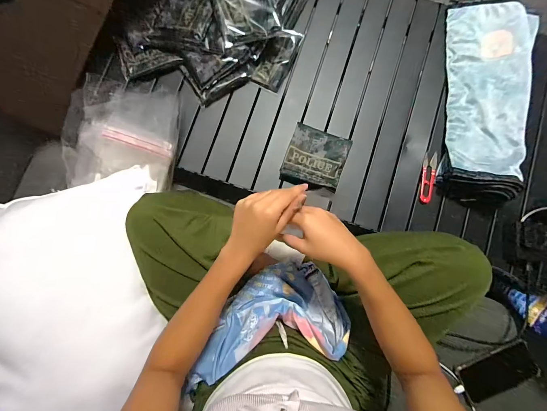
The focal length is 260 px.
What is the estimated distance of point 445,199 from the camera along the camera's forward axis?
1.853 ft

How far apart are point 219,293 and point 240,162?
30.6 centimetres

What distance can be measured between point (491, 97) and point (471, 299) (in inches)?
17.82

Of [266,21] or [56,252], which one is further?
[266,21]

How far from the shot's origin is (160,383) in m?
0.326

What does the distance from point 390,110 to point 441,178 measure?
192 mm

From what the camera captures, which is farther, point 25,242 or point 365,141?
point 365,141

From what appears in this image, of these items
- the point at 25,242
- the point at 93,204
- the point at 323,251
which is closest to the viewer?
the point at 323,251

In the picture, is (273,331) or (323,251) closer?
(323,251)

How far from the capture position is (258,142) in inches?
22.76

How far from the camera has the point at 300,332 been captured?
46.4cm

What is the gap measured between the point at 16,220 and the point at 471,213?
88.1cm

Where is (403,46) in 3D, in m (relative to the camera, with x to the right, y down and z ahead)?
(0.314, -0.384, 0.615)

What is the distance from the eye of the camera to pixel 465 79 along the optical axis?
0.588 m

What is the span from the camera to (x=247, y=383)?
0.388m

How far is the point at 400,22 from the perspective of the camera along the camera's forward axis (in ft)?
2.042

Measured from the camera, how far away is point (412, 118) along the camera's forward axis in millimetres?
598

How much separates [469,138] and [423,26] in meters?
0.301

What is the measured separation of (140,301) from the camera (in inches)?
17.71

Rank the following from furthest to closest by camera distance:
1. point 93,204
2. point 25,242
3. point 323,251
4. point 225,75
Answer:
point 225,75 → point 93,204 → point 25,242 → point 323,251

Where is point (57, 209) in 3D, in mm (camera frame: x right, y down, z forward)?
(-407, 8, 480)

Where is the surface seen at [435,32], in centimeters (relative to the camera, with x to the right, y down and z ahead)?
(39.4, -42.1, 62.1)

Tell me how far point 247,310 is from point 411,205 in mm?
411
